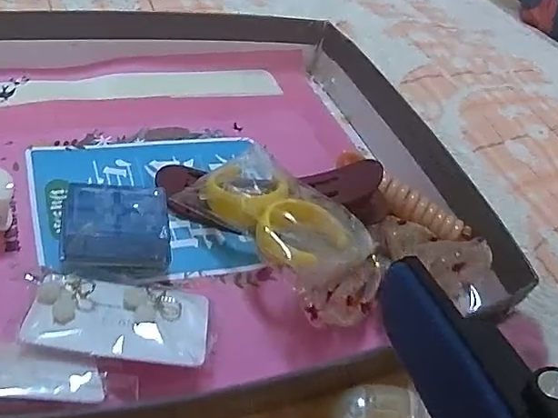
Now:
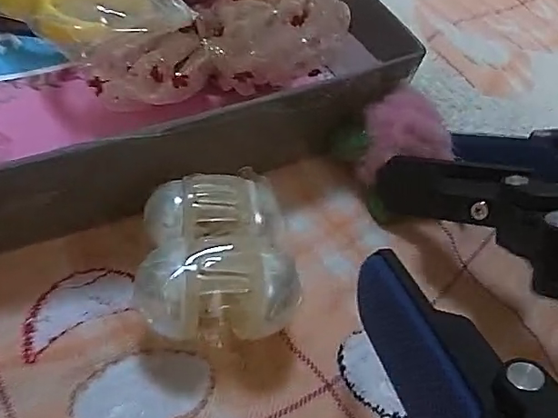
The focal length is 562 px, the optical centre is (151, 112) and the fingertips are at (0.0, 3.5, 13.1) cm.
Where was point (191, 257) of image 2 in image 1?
out of view
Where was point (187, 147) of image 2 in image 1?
[372, 366]
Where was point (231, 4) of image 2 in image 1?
[397, 228]
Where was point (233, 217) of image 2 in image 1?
out of view
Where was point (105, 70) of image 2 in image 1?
[316, 297]
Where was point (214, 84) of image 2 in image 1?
[388, 308]
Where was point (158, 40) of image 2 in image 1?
[352, 270]
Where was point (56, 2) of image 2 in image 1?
[273, 227]
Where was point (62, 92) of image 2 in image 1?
[260, 291]
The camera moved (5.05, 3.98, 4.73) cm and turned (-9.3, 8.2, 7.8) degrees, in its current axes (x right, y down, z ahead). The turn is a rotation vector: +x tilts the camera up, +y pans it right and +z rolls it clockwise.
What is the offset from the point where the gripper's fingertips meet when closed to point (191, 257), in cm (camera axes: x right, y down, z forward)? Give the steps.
Match in image 1: out of view, so can't triangulate
Estimated depth: about 11.9 cm
Right of the camera = (x - centre x) * depth / focal length = (191 - 151) * 11.9 / 562 = 0.8 cm
Down from the camera = (y - centre y) * depth / focal length = (257 - 112) * 11.9 / 562 = 3.1 cm
Offset = (right, down, depth) - fingertips = (0.8, 3.1, 11.9) - (0.0, 3.5, 13.1) = (0.8, -0.4, -1.2) cm
Between the fingers? yes
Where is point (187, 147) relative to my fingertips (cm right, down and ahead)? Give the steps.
Match in image 1: (372, 366)
Lens distortion: too large to triangulate
Estimated depth: about 14.6 cm
Right of the camera = (x - centre x) * depth / focal length = (187 - 151) * 14.6 / 562 = 0.9 cm
Down from the camera = (y - centre y) * depth / focal length = (147 - 112) * 14.6 / 562 = 0.9 cm
Offset = (right, down, depth) - fingertips = (0.9, 0.9, 14.6) - (0.0, 3.5, 13.1) = (0.9, -2.6, 1.5) cm
Between the fingers? no
